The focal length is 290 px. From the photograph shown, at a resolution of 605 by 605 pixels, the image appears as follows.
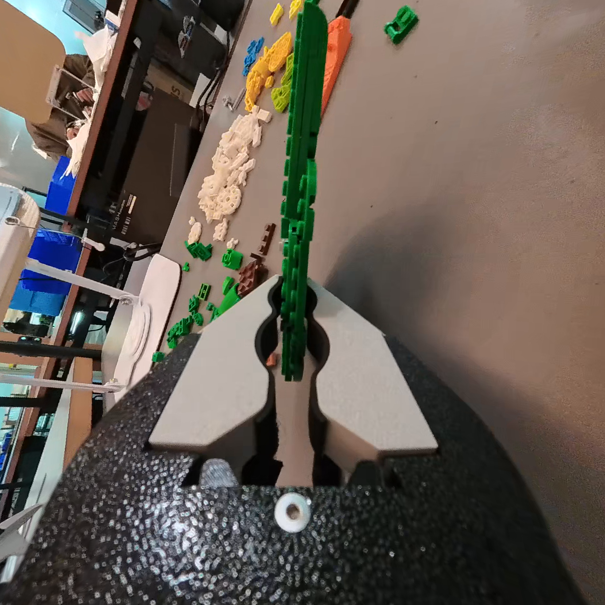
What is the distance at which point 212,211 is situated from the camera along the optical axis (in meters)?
0.304

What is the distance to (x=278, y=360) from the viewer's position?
176 millimetres

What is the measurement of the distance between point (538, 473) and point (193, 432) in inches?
3.68

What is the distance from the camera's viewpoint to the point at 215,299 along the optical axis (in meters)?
0.263

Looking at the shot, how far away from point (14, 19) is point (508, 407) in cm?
181.0

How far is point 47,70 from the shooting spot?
115.0 cm

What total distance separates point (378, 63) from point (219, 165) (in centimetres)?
18.7

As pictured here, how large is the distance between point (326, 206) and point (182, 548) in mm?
170

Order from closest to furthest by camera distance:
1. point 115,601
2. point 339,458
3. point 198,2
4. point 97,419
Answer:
point 115,601 < point 339,458 < point 198,2 < point 97,419

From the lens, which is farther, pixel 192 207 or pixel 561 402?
pixel 192 207

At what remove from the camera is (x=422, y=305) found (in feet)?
0.395

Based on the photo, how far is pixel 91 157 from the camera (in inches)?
51.10

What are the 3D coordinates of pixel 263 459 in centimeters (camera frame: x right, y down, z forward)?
(-2.2, 8.7, 15.9)

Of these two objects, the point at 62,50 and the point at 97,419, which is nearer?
the point at 97,419

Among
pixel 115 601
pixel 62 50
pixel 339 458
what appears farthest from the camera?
pixel 62 50

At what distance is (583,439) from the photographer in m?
0.079

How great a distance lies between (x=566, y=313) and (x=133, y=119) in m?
1.847

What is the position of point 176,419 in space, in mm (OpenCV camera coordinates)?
(-30, 27, 67)

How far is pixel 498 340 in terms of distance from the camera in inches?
3.88

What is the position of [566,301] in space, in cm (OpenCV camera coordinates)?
(7.6, 0.0, 8.9)

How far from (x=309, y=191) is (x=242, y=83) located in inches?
13.50

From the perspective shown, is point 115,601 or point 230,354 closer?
point 115,601

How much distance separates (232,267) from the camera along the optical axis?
0.242 m
